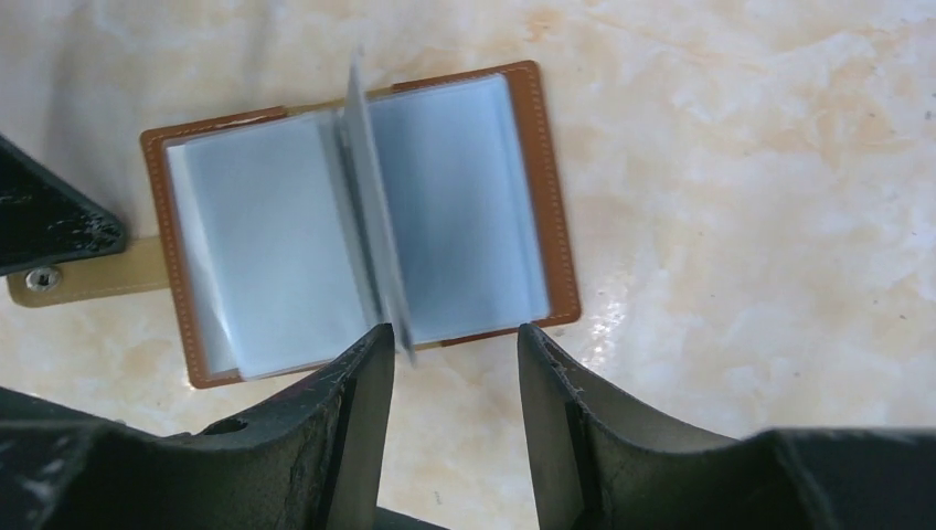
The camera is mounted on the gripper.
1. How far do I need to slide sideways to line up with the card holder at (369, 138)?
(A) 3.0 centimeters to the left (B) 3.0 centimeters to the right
A
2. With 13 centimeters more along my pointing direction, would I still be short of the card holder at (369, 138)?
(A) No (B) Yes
A
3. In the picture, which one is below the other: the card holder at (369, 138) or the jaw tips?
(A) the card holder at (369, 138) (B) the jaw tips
B
